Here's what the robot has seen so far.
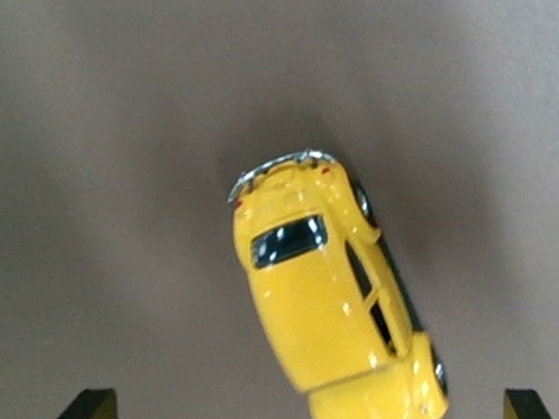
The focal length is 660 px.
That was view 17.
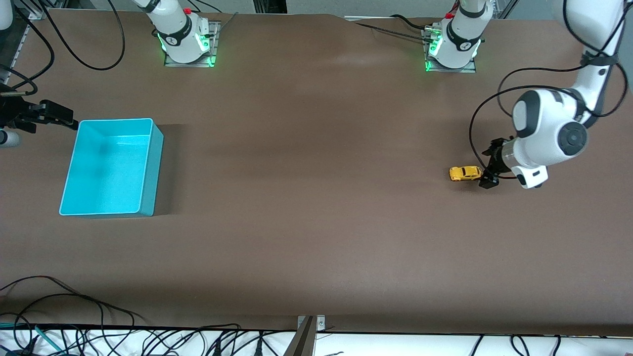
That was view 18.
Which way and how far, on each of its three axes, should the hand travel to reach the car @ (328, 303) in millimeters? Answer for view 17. right: 3 / up: 12 / forward: 42
